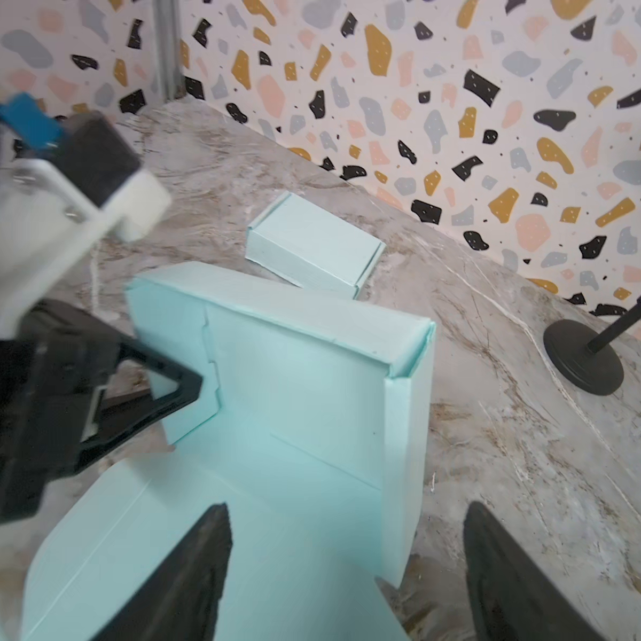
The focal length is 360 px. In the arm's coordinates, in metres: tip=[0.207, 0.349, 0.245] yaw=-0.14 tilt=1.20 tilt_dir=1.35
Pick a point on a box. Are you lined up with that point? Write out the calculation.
Box: at (303, 243)
Going straight down, the gripper lands at: (279, 609)
Gap right in the image ≈ -0.014 m (measured parallel to the ground, though from here the point appears right of the landing spot)
Gap up in the image ≈ 0.336 m
Image right, in the arm's axes = (cos(yaw), sin(yaw)) = (cos(-0.14), sin(-0.14)) = (0.990, -0.140)
Image up, in the arm's axes = (-sin(yaw), cos(yaw)) = (0.140, 0.990)
Move = gap right × image right + gap up × image up = -0.014 × (0.990, -0.140) + 0.336 × (0.140, 0.990) = (0.033, 0.335) m
Goal = tip + move = (0.207, 0.349) + (0.033, 0.335) = (0.240, 0.684) m
Distance to move = √(0.033² + 0.335²) = 0.337 m
Lined up (within 0.02 m)? 0.337 ≥ 0.02, so no
